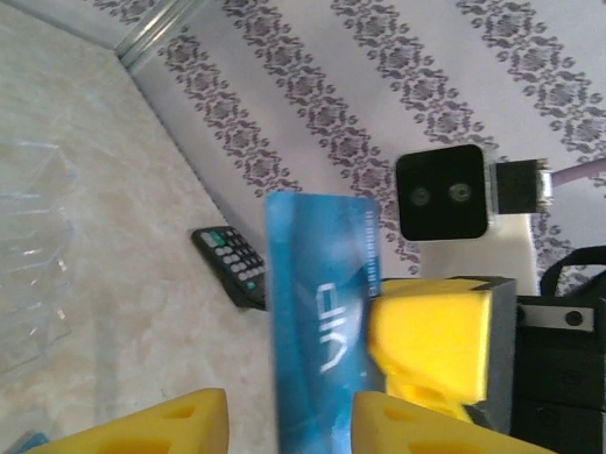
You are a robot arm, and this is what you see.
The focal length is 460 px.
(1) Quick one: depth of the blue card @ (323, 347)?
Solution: 0.109 m
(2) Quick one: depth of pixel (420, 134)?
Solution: 0.680 m
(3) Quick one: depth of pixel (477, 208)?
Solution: 0.200 m
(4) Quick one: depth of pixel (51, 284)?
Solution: 0.333 m
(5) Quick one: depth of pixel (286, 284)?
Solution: 0.100 m
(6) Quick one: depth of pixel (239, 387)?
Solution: 0.454 m
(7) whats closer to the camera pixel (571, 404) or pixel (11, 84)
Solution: Pixel (571, 404)
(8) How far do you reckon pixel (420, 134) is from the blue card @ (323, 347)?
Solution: 0.617 m
